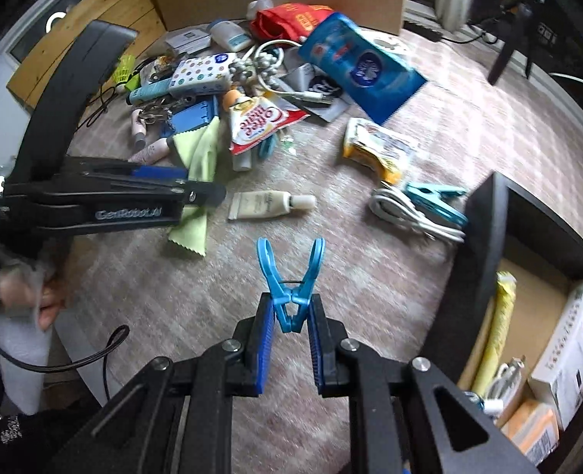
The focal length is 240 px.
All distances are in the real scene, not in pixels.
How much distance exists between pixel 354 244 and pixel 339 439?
0.500ft

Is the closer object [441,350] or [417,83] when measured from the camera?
[441,350]

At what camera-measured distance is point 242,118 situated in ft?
0.579

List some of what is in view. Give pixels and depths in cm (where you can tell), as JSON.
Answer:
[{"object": "black box", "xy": [494, 228], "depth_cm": 10.3}, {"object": "blue clothes peg", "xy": [290, 286]}, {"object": "cream tube", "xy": [268, 205], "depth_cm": 17.9}, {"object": "white cable", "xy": [413, 216]}]

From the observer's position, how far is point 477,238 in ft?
0.396

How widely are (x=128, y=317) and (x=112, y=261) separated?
6.6 cm

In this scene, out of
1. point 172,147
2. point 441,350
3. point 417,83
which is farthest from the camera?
point 172,147

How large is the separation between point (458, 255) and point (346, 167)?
111 millimetres

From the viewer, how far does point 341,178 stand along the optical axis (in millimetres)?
179

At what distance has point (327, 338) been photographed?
3.35 inches

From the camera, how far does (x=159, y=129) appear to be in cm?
23.2

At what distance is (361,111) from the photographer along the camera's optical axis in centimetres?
19.1

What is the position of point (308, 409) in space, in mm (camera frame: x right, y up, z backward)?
(13, -126, -139)

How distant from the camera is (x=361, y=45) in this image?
15.6 cm

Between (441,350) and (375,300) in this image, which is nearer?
(441,350)

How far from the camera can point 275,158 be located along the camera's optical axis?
0.194 m

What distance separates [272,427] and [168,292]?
14.2cm

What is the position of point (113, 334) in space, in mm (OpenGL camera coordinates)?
(-184, -102, -180)
